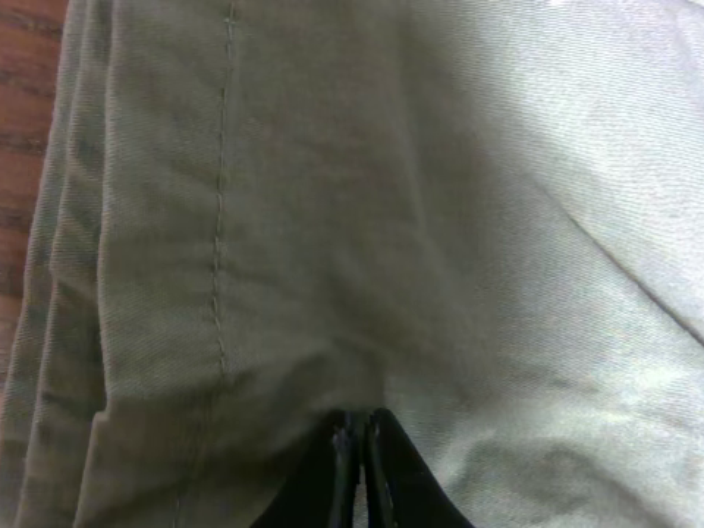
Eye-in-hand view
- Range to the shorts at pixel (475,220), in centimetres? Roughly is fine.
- Around 10 centimetres.
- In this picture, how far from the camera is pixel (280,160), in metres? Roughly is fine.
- Roughly 0.09 metres from the viewpoint.
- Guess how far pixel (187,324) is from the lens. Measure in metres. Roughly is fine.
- I'd say 0.09 metres.
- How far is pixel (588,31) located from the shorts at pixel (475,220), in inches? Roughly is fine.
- Somewhere around 2 inches.
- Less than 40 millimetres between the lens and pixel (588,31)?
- No
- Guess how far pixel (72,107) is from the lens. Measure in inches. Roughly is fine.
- 3 inches or so.
